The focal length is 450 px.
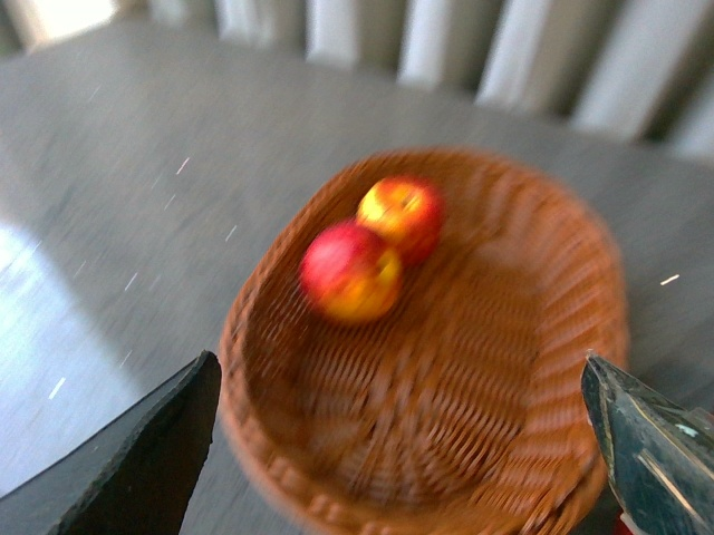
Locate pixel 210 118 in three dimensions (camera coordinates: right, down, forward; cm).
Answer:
(-18.7, -19.7, 56.8)

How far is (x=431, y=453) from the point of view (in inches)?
10.77

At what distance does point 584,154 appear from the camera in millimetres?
544

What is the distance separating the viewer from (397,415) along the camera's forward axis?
0.953ft

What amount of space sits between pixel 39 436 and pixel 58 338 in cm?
7.9

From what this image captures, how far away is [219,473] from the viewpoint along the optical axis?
27.0 centimetres

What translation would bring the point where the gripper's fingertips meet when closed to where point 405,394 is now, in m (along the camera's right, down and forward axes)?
(0.024, 0.061, 0.199)

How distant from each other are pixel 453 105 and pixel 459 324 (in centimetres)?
38.9

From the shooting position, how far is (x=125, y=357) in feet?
1.080

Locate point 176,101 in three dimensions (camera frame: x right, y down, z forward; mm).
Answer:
(-242, -230, 595)

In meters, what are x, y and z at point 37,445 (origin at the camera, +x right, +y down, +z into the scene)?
(-0.205, 0.111, 0.284)

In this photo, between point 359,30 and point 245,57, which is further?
point 245,57

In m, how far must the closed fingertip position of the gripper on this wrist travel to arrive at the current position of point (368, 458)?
0.192

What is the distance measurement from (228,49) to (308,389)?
631mm

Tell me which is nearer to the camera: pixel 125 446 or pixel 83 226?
pixel 125 446

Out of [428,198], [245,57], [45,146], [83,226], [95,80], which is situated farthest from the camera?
[245,57]

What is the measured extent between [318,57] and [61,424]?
1.978 feet

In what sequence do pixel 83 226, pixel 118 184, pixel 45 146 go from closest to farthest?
pixel 83 226
pixel 118 184
pixel 45 146

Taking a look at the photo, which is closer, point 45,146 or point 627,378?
point 627,378

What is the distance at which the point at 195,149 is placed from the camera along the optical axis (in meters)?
0.518

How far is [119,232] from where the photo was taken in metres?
0.420

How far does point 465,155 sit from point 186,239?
269 millimetres

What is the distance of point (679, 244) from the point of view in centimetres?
44.0

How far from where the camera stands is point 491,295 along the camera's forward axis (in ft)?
1.182

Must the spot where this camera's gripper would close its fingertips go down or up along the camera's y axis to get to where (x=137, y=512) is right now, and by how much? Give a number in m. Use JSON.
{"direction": "down", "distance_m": 0.017}

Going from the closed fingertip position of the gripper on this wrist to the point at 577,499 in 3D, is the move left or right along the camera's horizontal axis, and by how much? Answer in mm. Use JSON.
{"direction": "right", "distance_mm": 93}
